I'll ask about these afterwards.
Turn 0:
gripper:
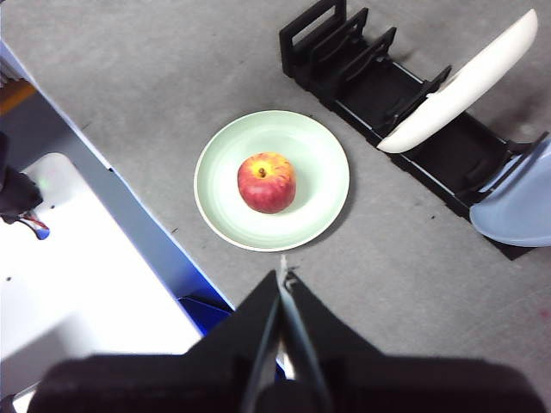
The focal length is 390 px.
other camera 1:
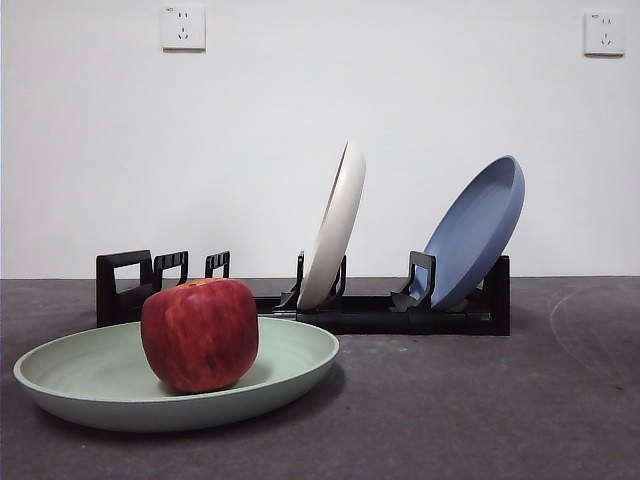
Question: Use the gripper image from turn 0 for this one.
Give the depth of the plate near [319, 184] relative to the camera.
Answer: 20.0 inches.

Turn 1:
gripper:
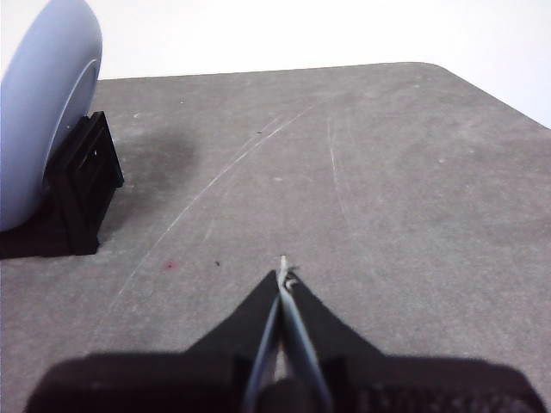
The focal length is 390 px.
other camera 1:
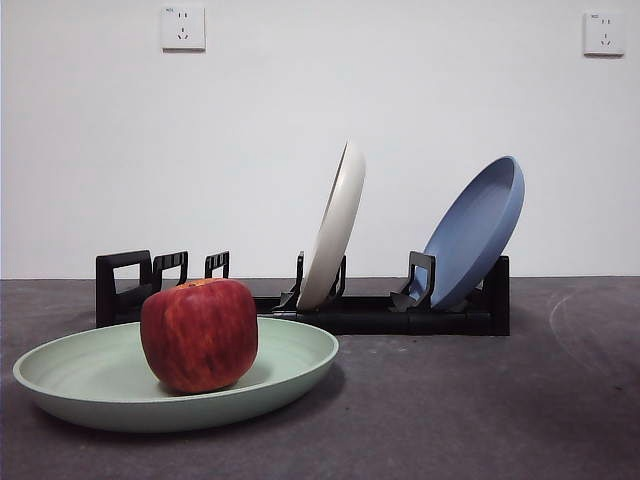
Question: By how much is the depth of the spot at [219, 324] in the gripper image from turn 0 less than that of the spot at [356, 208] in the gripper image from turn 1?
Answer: 10.7 inches.

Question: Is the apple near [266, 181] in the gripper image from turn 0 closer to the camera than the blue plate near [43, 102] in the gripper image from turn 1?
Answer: No.

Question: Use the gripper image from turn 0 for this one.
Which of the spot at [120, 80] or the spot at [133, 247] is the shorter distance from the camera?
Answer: The spot at [133, 247].

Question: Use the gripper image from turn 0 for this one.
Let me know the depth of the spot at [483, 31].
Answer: 23.2 inches.

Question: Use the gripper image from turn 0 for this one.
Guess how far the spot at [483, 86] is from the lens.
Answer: 13.7 inches.

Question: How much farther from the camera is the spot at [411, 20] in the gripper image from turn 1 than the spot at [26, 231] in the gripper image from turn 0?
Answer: 7.0 inches.

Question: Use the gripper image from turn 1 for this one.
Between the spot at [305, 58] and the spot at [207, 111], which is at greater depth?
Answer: The spot at [305, 58].

